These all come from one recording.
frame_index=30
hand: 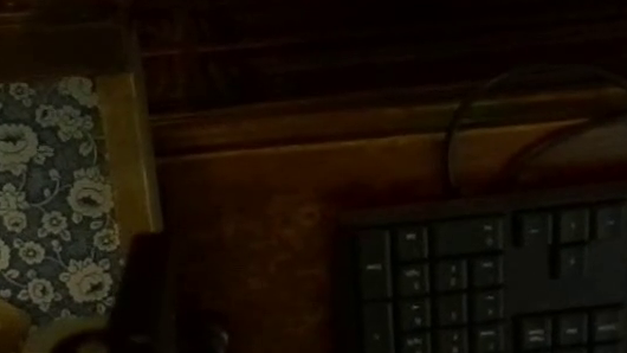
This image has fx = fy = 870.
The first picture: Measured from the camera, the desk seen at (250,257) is 445 mm away.
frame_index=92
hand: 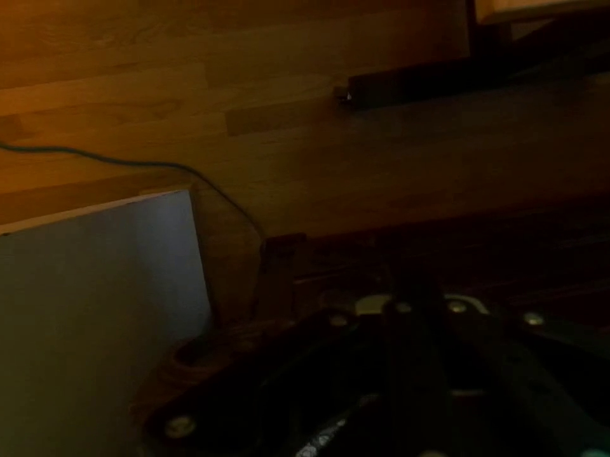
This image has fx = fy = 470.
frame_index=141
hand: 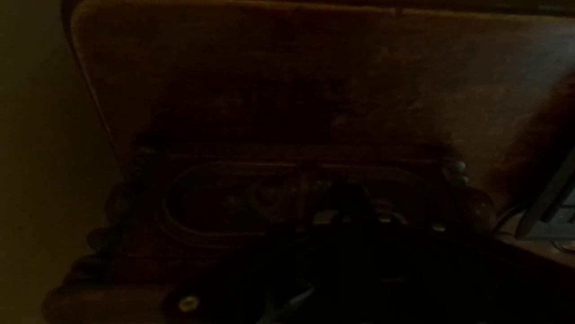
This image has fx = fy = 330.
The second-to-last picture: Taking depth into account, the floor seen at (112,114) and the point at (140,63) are 130 mm apart.
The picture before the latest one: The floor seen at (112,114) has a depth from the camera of 1067 mm.
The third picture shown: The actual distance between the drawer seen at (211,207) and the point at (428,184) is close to 128 mm.
